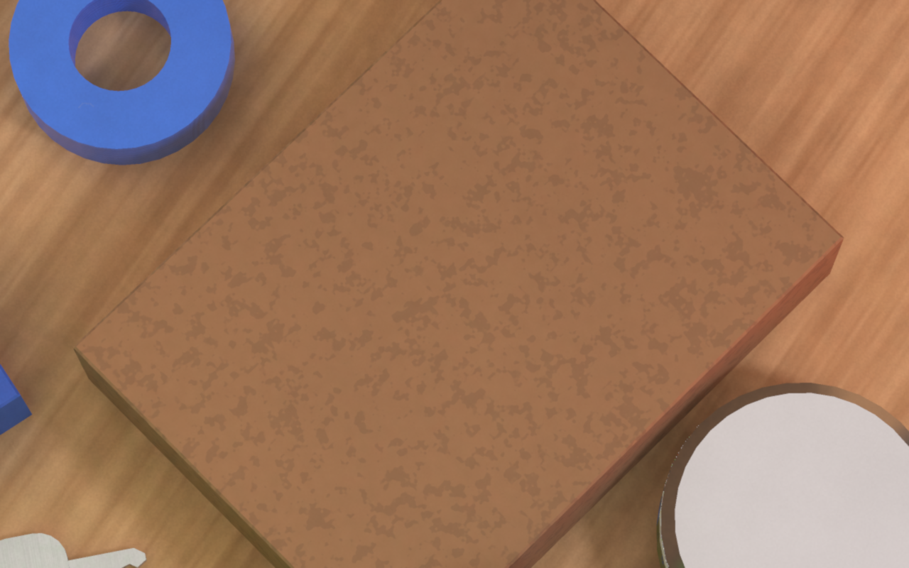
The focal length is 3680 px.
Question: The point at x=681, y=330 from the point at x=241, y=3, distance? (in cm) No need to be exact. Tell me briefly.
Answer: Just about 19 centimetres.

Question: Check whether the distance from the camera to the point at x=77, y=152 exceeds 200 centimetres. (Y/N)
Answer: N

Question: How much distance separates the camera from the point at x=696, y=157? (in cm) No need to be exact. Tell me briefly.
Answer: 111 centimetres or so.

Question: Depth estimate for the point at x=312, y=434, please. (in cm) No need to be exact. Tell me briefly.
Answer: Roughly 109 centimetres.

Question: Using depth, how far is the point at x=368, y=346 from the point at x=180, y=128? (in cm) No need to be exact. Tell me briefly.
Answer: Around 10 centimetres, point to point.

